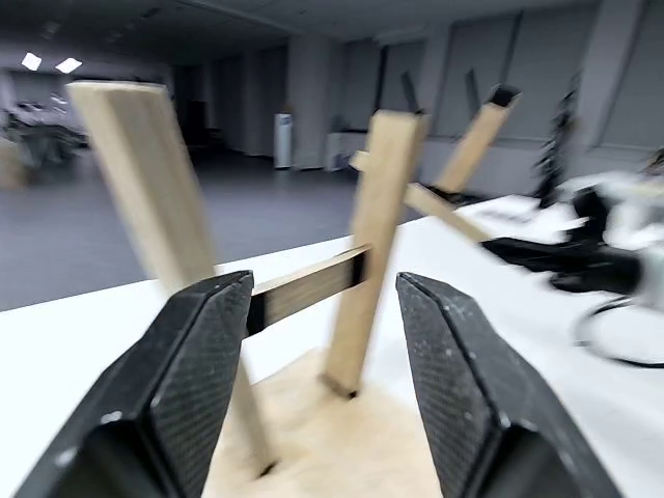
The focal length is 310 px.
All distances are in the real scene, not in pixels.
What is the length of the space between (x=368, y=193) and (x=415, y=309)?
147 millimetres

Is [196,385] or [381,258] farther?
[381,258]

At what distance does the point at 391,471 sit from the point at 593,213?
0.31 meters

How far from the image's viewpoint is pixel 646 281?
27.5 cm

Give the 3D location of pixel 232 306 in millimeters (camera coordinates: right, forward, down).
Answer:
(-27, 85, 11)

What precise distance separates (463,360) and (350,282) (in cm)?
15.9

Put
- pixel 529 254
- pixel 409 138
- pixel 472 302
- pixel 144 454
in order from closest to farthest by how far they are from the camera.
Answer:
pixel 144 454, pixel 472 302, pixel 409 138, pixel 529 254

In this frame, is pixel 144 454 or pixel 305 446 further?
pixel 305 446

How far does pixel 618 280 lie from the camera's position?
285mm

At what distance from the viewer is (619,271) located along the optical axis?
0.933 ft

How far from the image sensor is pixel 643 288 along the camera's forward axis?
0.909ft

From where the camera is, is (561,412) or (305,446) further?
(305,446)

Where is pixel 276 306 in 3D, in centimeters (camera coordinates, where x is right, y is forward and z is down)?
(-3.0, 16.9, 2.2)

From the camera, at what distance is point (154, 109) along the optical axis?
107 millimetres

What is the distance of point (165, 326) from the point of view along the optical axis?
0.07 m

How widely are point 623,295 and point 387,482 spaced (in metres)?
0.27

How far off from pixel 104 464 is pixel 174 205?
9.2cm

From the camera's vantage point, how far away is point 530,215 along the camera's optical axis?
0.96 m

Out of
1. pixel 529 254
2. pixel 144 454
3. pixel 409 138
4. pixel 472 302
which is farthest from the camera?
pixel 529 254

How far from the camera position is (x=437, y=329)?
2.75 inches

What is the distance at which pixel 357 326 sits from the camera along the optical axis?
9.77 inches

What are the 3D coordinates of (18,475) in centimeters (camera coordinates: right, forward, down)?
(-21.5, 20.7, 14.4)
